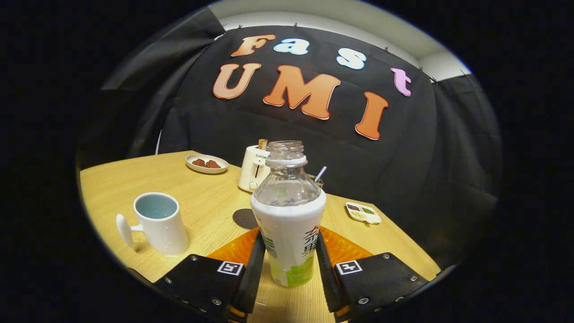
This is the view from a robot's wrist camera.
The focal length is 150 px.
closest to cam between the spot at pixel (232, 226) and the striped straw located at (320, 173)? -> the spot at pixel (232, 226)
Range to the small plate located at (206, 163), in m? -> 0.545 m
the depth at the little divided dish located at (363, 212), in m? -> 0.499 m
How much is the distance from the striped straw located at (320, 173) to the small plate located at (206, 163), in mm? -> 472 mm
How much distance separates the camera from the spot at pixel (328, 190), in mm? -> 717 mm
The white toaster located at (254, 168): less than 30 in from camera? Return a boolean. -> true
